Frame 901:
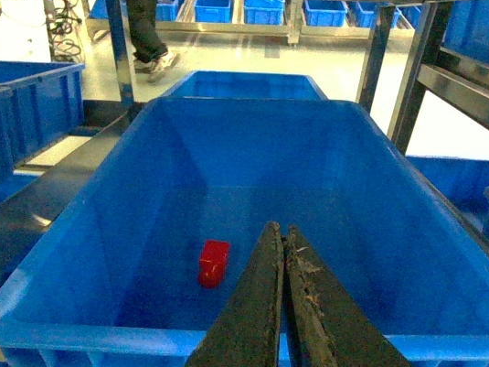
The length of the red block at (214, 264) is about 5.7cm.
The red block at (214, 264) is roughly 3.4cm across.
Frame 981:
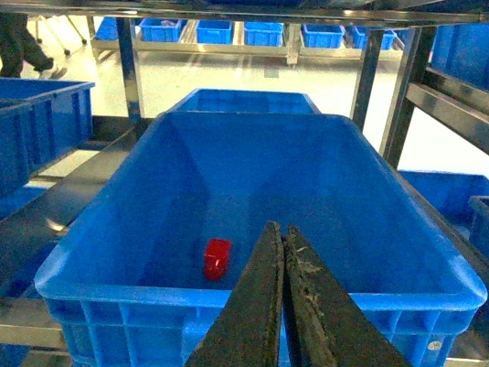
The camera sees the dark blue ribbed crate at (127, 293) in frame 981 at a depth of 25.0cm.
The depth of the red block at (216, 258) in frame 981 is 47.5cm.
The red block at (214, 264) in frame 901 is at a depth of 42.6cm.
